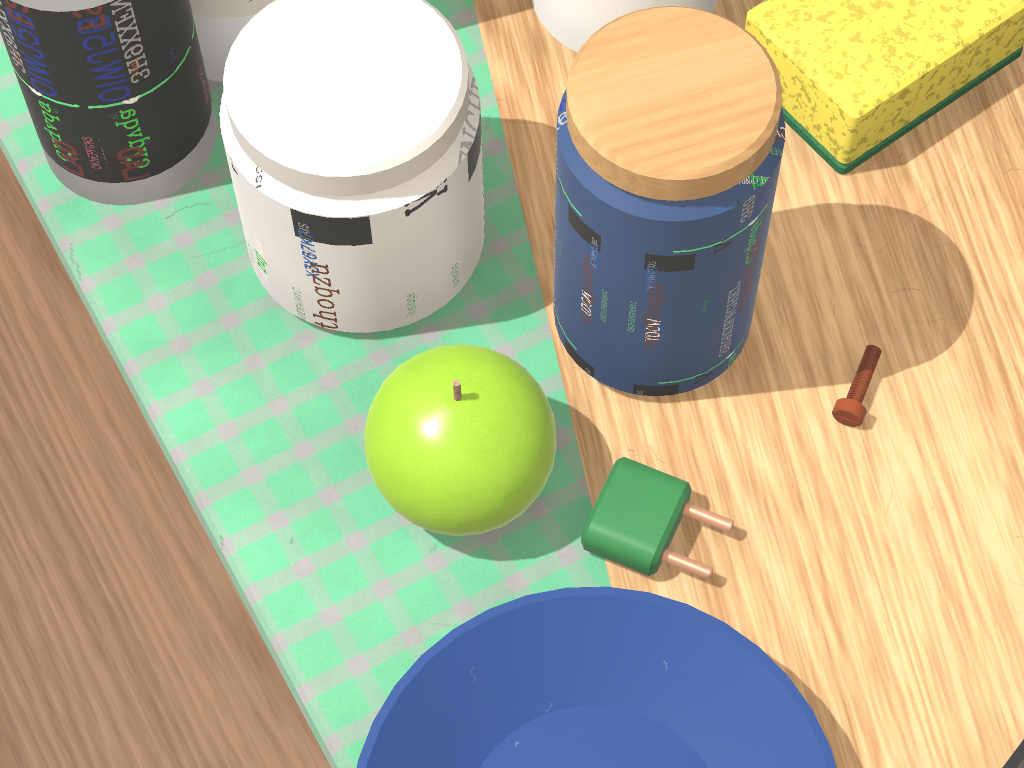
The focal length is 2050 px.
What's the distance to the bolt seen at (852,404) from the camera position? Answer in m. Approximately 0.714 meters
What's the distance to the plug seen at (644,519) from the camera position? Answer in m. Approximately 0.688 meters
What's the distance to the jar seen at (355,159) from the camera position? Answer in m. Approximately 0.657 meters
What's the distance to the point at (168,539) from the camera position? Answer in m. Approximately 1.369 meters
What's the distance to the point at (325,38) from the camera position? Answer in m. Approximately 0.680 meters
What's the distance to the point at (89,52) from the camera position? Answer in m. Approximately 0.690 meters
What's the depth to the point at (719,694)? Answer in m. Approximately 0.661 meters
